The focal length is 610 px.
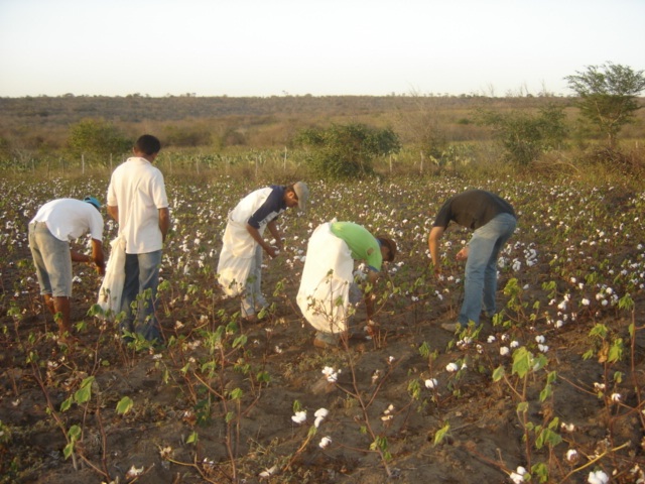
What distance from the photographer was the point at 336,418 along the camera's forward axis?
3818 mm

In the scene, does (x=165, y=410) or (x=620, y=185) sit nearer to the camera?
(x=165, y=410)

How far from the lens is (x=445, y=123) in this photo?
141ft

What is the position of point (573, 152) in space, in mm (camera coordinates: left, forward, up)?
(-7186, 17562, 2549)

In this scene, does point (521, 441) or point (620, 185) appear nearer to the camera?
point (521, 441)

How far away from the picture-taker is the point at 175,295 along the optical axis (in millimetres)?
6453

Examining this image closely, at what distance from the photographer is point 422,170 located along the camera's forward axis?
61.5 ft

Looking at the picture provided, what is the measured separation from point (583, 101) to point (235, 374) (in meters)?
20.0

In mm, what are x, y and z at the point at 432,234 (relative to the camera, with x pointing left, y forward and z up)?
(-929, 5176, 64)

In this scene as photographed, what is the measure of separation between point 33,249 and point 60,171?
691 inches

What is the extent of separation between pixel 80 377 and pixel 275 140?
122ft

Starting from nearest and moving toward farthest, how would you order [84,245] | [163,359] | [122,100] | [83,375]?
[83,375] → [163,359] → [84,245] → [122,100]

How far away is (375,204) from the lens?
11898 millimetres

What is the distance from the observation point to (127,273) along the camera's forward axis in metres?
5.13

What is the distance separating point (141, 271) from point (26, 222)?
24.6 ft

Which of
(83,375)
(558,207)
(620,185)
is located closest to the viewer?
(83,375)

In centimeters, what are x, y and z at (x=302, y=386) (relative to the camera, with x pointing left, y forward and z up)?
(14, 432, -102)

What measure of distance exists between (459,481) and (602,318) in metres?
3.20

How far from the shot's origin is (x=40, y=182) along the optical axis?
18156 millimetres

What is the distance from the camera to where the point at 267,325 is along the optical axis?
5.59m

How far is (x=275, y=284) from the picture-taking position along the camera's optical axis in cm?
694

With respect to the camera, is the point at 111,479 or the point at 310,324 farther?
the point at 310,324

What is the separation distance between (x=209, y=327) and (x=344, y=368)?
4.93 feet
